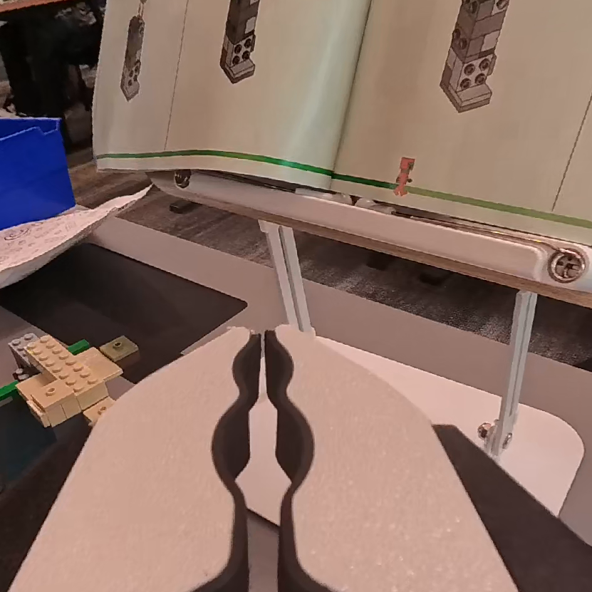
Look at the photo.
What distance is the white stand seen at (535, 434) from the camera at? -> The range from the camera to the white stand seen at (535, 434) is 36.0cm.
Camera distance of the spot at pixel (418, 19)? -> From the viewpoint of this photo, the spot at pixel (418, 19) is 23.1cm away.
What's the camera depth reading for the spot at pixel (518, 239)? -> The distance between the lens and the spot at pixel (518, 239) is 21.2cm.
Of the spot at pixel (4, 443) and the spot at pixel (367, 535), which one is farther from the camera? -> Of the pair the spot at pixel (367, 535) and the spot at pixel (4, 443), the one farther out is the spot at pixel (4, 443).
